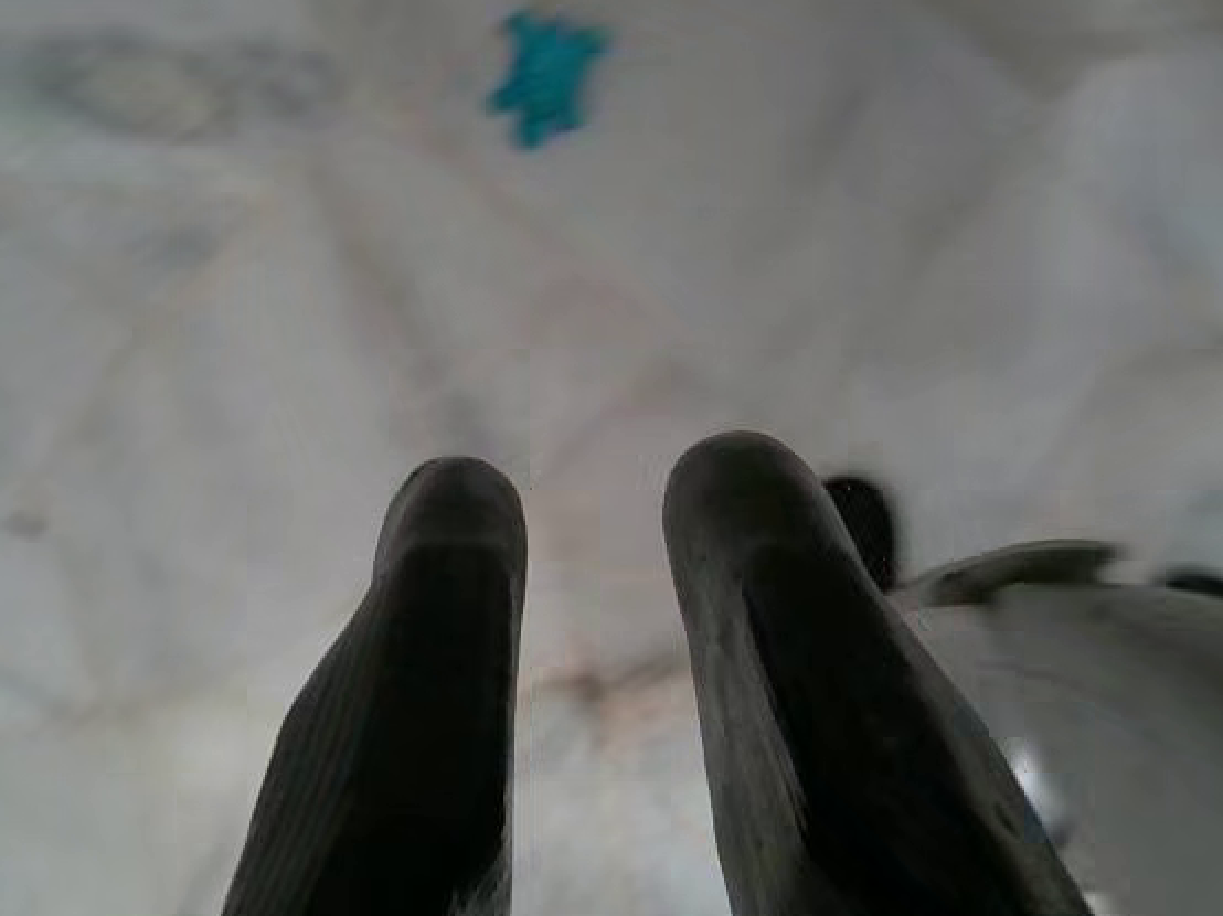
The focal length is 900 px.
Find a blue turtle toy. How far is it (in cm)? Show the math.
Location: (557, 51)
Edges: (523, 148), (560, 21)
Span in the image = sqrt((560 - 523)^2 + (148 - 21)^2) = 132 px
Actual span ≈ 9.0 cm
Depth = focal length * actual span / span in the image = 900 * 9.0 / 132 = 61.4 cm
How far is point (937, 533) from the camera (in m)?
0.61
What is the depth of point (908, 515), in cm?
61.8
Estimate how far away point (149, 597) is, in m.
0.69
